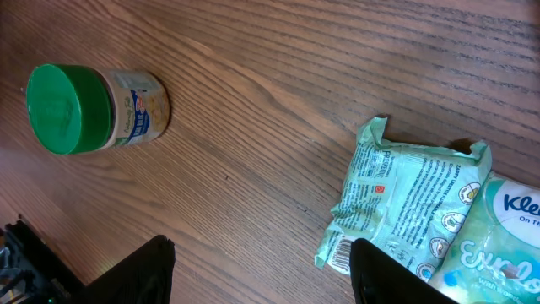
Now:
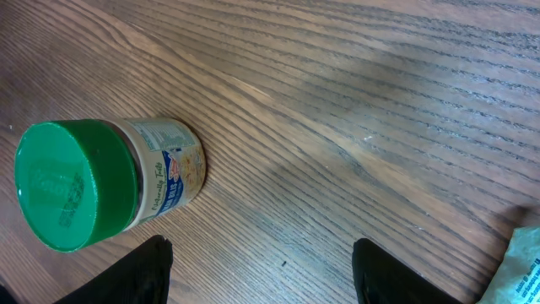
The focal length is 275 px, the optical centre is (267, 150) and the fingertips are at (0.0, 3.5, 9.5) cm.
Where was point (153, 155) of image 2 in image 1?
[122, 91]
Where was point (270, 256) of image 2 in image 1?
[217, 173]
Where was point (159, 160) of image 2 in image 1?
[128, 95]
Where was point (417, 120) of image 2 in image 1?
[307, 60]
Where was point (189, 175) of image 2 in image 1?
[154, 111]
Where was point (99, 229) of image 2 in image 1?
[83, 139]
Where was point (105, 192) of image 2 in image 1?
[86, 108]
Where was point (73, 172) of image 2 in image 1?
[65, 98]
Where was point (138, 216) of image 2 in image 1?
[113, 135]
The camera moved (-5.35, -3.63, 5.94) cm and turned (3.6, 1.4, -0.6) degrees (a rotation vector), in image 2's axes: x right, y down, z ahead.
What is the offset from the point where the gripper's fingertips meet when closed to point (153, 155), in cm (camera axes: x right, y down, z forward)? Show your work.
Match in image 1: (122, 91)
Lens distortion: small
Corrected for the turn = (122, 91) rotated by (-3.6, -1.4, 0.6) degrees = (116, 107)
Parallax in y = 107 − 155 = -48 px
Pixels from centre = 107 − 150 = -43 px
Depth = (focal length × move down − pixels from centre × move ahead) / parallax = (275 × (-3.63) − (-43) × 5.94) / (-48) = (-998.25 − (-255.42)) / (-48) = -742.83 / (-48) = 15.5 cm
Right of the camera = (x − centre x) × depth / focal length = (153 − 267) × 15.5 / 275 = -6.4 cm
Down from the camera = (y − centre y) × depth / focal length = (155 − 150) × 15.5 / 275 = 0.3 cm
From the fingertips = (right, down, depth) − fingertips = (-6.4, 0.3, 15.5) − (0.0, 3.5, 9.5) = (-6.4, -3.2, 6.0) cm
Between the fingers? no
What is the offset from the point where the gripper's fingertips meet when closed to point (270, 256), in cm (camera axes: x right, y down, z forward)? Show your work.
Match in image 1: (217, 173)
Lens distortion: small
Corrected for the turn = (217, 173) rotated by (-3.6, -1.4, 0.6) degrees = (209, 190)
Parallax in y = 190 − 256 = -66 px
Pixels from centre = 190 − 150 = 40 px
Depth = (focal length × move down − pixels from centre × move ahead) / parallax = (275 × (-3.63) − 40 × 5.94) / (-66) = (-998.25 − 237.6) / (-66) = -1235.85 / (-66) = 18.7 cm
Right of the camera = (x − centre x) × depth / focal length = (270 − 267) × 18.7 / 275 = 0.2 cm
Down from the camera = (y − centre y) × depth / focal length = (256 − 150) × 18.7 / 275 = 7.2 cm
From the fingertips = (right, down, depth) − fingertips = (0.2, 7.2, 18.7) − (0.0, 3.5, 9.5) = (0.2, 3.7, 9.2) cm
Between the fingers? no
